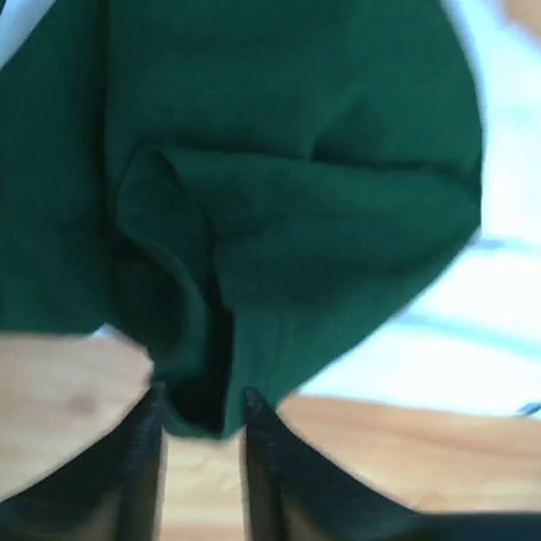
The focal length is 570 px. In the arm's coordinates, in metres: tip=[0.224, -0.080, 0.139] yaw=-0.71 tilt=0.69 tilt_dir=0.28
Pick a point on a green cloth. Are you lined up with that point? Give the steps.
Green cloth: at (218, 164)
Going straight down, the gripper lands at: (103, 302)
Gap right in the picture: about 0.052 m
Gap up in the picture: about 0.056 m
Picture right, in the arm's axes = (cos(yaw), sin(yaw)) = (cos(-0.71), sin(-0.71)) = (0.758, -0.652)
Picture up, in the arm's axes = (-sin(yaw), cos(yaw)) = (0.652, 0.758)
Move = gap right * picture right + gap up * picture up = 0.052 * (0.758, -0.652) + 0.056 * (0.652, 0.758) = (0.076, 0.009) m
Goal = tip + move = (0.224, -0.080) + (0.076, 0.009) = (0.300, -0.071) m
Distance to move = sqrt(0.076^2 + 0.009^2) = 0.077 m
Lined up (within 0.02 m)? 0.077 >= 0.02, so no
